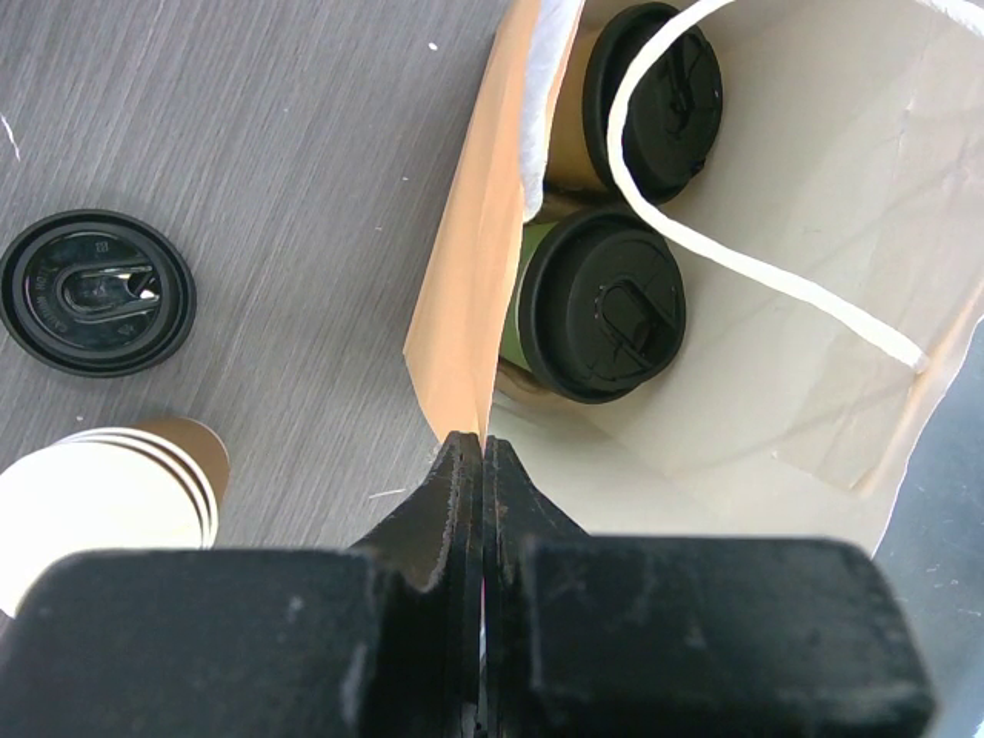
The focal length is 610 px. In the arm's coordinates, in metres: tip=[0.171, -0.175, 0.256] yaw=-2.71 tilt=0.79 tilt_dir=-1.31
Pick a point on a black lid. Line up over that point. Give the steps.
Black lid: at (97, 291)
Spot straight below the gripper: (416, 361)
Offset right in the picture ≈ -0.166 m
Offset up in the picture ≈ 0.042 m
Picture right, in the arm's axes = (cos(yaw), sin(yaw)) = (cos(-2.71), sin(-2.71)) = (-0.908, -0.418)
Picture up, in the arm's axes = (-sin(yaw), cos(yaw)) = (0.418, -0.908)
Move = offset right × picture right + offset up × picture up = -0.166 × (-0.908, -0.418) + 0.042 × (0.418, -0.908) = (0.168, 0.031) m
Target = tip + move = (0.171, -0.175) + (0.168, 0.031) = (0.339, -0.144) m
Distance to move = √(0.168² + 0.031²) = 0.171 m
Lined up already (within 0.02 m)? 0.171 ≥ 0.02, so no
